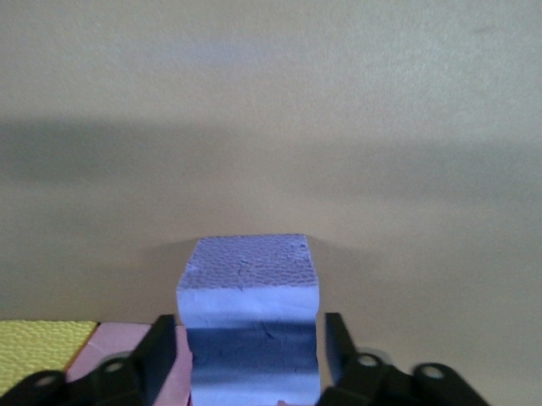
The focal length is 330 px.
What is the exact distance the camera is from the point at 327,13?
0.504 ft

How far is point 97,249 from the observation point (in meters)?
0.18

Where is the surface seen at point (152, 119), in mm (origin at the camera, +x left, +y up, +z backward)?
(61, 43, -165)

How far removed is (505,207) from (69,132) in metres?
0.24

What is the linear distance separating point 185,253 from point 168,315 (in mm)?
44

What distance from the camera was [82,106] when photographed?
6.41 inches

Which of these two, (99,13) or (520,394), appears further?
(520,394)

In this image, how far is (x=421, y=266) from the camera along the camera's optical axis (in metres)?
0.19

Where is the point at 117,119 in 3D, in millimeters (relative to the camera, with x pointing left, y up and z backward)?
(79, 43, -165)

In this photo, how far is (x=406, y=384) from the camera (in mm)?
105

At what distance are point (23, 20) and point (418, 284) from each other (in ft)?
0.81

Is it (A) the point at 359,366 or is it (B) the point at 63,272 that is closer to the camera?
(A) the point at 359,366

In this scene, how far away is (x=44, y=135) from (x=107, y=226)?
5.6 cm

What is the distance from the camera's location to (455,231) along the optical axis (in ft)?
0.62

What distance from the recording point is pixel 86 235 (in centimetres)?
18.3

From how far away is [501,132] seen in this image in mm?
172

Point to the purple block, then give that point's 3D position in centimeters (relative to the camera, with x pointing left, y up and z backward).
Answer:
[248, 326], at (1.0, -5.0, -13.3)
